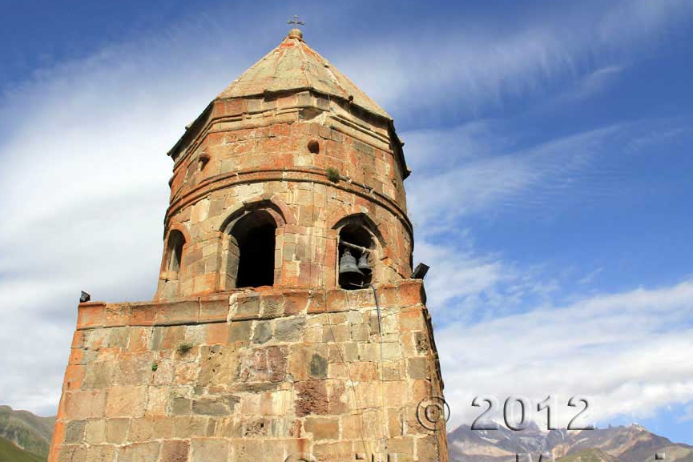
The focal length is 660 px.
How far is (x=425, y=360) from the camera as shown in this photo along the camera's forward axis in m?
6.33

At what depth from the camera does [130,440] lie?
21.2ft

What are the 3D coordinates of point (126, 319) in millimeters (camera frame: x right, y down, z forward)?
(-2386, 954, 7164)

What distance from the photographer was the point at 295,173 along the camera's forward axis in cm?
817

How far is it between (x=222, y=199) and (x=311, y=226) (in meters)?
1.25

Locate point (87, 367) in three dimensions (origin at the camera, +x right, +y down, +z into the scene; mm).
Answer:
(-2727, 1444, 6967)

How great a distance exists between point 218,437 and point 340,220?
2933 millimetres

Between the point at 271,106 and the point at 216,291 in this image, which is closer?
the point at 216,291

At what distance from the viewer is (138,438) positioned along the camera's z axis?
647 cm

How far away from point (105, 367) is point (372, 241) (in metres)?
3.42

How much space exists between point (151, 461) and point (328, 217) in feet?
10.9

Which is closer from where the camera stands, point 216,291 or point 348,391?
point 348,391

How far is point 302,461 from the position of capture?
6.12 m

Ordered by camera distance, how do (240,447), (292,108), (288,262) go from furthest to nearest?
(292,108) → (288,262) → (240,447)

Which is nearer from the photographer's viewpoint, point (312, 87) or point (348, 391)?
point (348, 391)

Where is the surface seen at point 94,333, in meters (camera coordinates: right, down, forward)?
(-2.73, 1.11, 7.16)

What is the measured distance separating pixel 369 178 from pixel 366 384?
3.17 m

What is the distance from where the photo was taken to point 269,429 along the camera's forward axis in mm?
6312

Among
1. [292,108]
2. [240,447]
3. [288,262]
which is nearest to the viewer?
[240,447]

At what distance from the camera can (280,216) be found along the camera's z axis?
25.8ft

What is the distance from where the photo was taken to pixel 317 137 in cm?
854

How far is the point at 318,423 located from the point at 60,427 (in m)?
2.64

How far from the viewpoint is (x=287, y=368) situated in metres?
6.59
